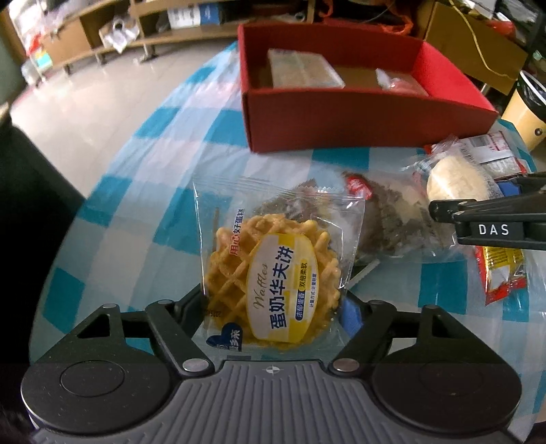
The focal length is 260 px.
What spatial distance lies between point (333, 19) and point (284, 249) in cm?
90.4

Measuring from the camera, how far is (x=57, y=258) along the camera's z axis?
19.6cm

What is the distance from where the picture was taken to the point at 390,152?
0.233 meters

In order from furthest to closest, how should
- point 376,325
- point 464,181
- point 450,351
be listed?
point 464,181 → point 376,325 → point 450,351

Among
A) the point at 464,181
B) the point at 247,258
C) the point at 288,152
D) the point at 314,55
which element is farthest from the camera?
the point at 314,55

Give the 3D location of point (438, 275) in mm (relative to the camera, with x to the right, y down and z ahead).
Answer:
(138, 37, 178)

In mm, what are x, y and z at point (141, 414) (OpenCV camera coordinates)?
(-28, 39, 38)

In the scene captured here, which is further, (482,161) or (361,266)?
(482,161)

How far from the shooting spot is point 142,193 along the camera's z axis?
21.8cm

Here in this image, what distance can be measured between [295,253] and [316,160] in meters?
0.128

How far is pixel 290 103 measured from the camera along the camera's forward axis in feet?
0.594

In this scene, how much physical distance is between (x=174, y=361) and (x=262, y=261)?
0.073m

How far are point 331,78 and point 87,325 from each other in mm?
278

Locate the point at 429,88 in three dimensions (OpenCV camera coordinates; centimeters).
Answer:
(23.3, -21.0, 28.3)

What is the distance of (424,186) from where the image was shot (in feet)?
0.672

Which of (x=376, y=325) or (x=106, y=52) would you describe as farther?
(x=106, y=52)

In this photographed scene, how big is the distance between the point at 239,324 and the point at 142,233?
0.430 ft

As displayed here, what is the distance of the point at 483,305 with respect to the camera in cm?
16.3

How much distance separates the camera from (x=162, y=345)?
6.9 centimetres

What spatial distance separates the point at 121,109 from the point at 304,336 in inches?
37.54

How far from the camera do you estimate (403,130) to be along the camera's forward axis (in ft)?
0.695

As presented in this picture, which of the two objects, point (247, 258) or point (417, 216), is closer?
point (247, 258)

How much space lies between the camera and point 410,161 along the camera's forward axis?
229 millimetres
